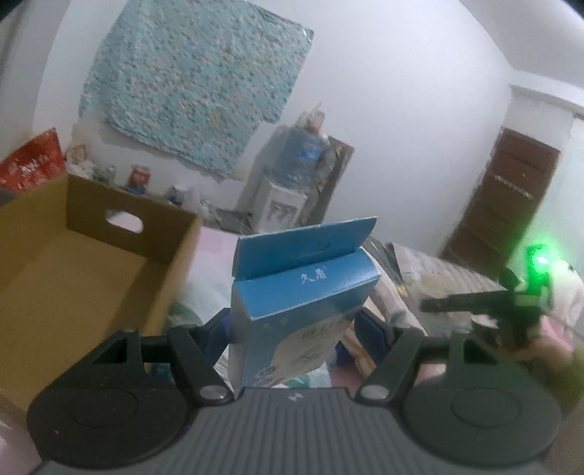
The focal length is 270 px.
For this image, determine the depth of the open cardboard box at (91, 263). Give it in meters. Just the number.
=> 0.36
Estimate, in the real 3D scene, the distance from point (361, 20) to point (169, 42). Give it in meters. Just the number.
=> 1.39
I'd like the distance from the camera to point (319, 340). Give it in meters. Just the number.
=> 0.14
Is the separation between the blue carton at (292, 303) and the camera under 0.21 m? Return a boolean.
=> true
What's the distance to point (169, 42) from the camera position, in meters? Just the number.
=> 1.24
